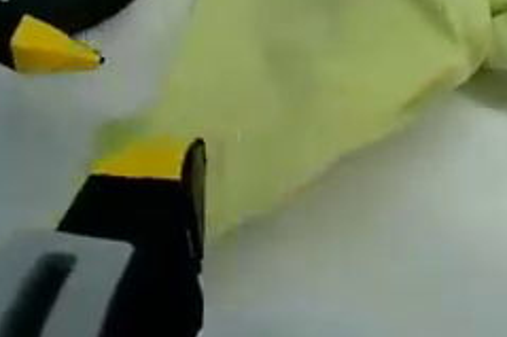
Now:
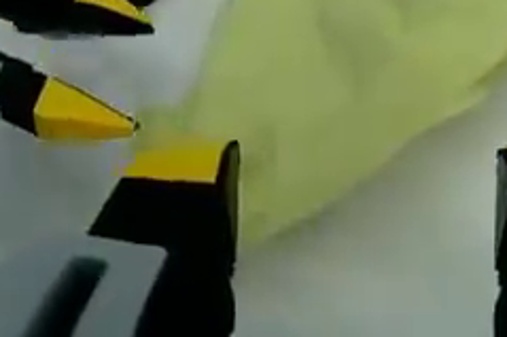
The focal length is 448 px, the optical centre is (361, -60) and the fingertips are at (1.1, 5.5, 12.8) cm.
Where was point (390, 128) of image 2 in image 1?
[329, 143]
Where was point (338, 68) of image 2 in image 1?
[285, 82]
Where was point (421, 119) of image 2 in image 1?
[355, 137]
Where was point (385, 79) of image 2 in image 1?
[328, 95]
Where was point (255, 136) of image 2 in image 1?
[213, 141]
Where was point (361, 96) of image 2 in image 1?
[306, 110]
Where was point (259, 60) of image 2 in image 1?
[212, 74]
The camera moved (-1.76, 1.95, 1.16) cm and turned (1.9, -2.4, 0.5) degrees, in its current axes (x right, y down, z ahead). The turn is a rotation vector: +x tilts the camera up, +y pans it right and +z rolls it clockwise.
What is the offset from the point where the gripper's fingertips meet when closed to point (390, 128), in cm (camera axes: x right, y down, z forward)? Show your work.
Same point in image 1: (329, 143)
Lens distortion: too large to triangulate
Depth by eye ~ 13.8 cm
Right of the camera ~ 1.0 cm
Down from the camera ~ 6.2 cm
From the fingertips = (right, down, depth) - fingertips = (1.0, 6.2, 13.8) - (1.1, 5.5, 12.8) = (-0.1, 0.7, 1.0) cm
Between the fingers? maybe
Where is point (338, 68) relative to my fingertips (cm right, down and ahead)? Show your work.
Same point in image 1: (285, 82)
Lens distortion: too large to triangulate
Depth by eye ~ 16.5 cm
Right of the camera ~ -0.9 cm
Down from the camera ~ 4.9 cm
From the fingertips = (right, down, depth) - fingertips = (-0.9, 4.9, 16.5) - (1.1, 5.5, 12.8) = (-2.0, -0.6, 3.7) cm
Between the fingers? no
